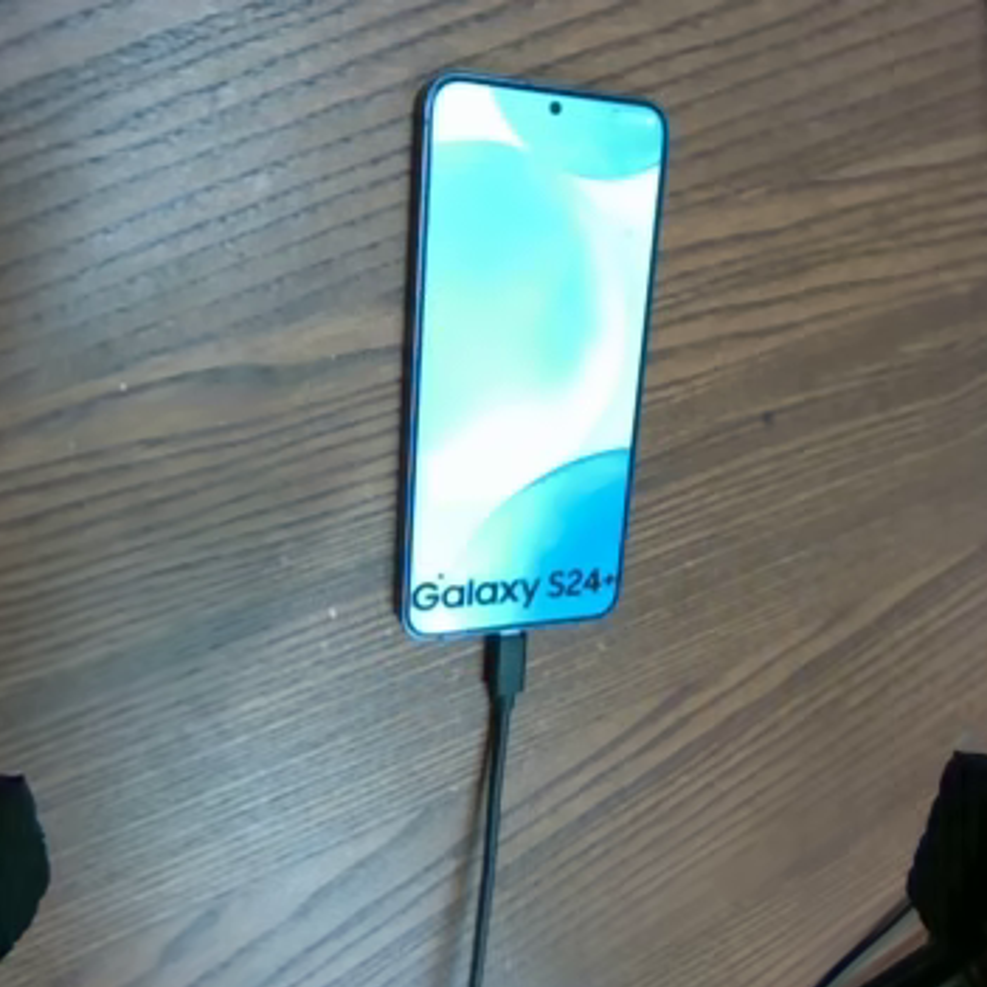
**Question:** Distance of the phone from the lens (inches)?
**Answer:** 9.8 in

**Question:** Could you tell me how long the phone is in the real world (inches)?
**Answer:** 6.2 in

